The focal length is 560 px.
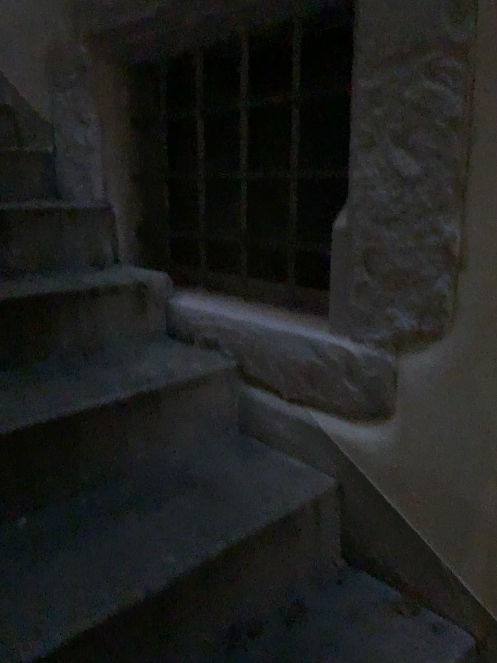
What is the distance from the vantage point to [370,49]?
0.97 m

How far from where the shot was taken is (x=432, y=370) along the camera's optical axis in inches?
38.2

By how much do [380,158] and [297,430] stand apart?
1.96ft

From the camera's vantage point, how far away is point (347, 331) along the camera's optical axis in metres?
1.13

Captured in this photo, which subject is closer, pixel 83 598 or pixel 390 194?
pixel 83 598

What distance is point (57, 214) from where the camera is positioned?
1651mm

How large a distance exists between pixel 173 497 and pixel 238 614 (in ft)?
0.78

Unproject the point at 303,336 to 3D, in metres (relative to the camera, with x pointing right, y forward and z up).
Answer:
(0.12, 1.19, -0.03)

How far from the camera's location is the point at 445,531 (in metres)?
0.99

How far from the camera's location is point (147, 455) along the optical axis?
1220 millimetres

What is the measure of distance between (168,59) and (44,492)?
122 cm

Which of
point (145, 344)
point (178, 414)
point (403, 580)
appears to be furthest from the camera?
point (145, 344)

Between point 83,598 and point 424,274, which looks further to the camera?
point 424,274

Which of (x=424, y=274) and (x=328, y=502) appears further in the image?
(x=328, y=502)

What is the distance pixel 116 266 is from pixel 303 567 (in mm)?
906

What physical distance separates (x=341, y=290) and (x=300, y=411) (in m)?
0.29

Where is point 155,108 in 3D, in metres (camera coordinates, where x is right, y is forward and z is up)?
(-0.29, 1.73, 0.67)

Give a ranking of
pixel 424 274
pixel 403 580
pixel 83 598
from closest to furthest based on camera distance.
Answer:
1. pixel 83 598
2. pixel 424 274
3. pixel 403 580

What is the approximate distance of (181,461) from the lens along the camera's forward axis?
122cm

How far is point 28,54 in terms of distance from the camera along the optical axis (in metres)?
1.90

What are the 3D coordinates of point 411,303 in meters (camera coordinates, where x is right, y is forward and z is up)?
(0.29, 0.99, 0.04)

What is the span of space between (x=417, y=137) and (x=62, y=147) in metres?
1.35

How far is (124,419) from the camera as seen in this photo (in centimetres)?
117
